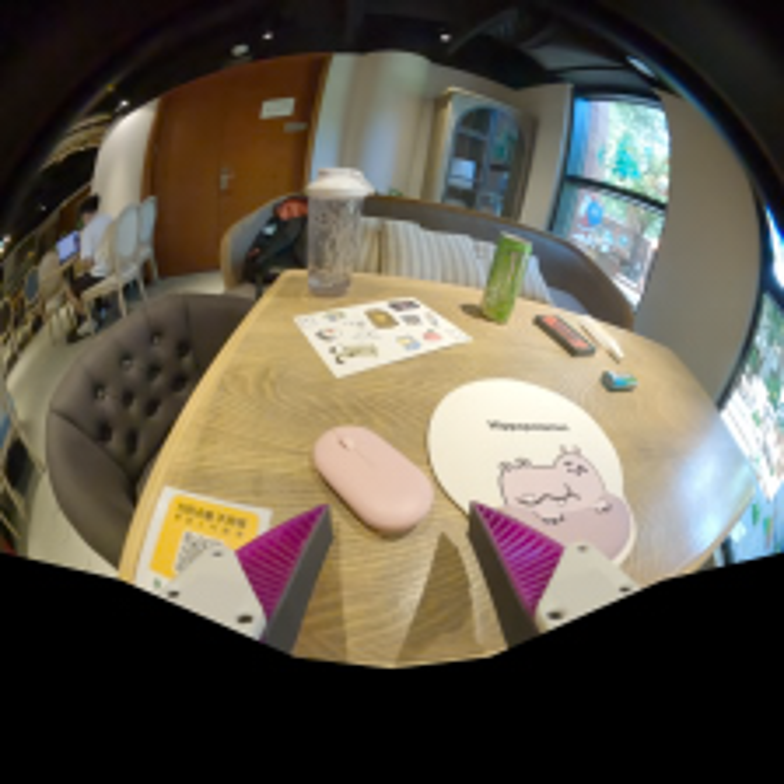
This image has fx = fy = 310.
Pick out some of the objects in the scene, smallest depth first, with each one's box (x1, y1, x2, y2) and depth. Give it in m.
yellow and white card: [136, 486, 273, 592]; 0.171 m
pink computer mouse: [315, 427, 434, 536]; 0.213 m
round white mouse pad: [427, 378, 634, 560]; 0.272 m
clear plastic tumbler: [304, 168, 374, 298]; 0.364 m
small blue object: [602, 371, 637, 392]; 0.387 m
white sticker sheet: [294, 298, 469, 378]; 0.391 m
green bottle: [480, 234, 532, 322]; 0.419 m
white pen: [581, 315, 623, 360]; 0.555 m
striped cushion: [382, 220, 490, 287]; 1.164 m
striped cushion: [357, 217, 382, 273]; 1.222 m
brown leather armchair: [364, 196, 634, 329]; 1.431 m

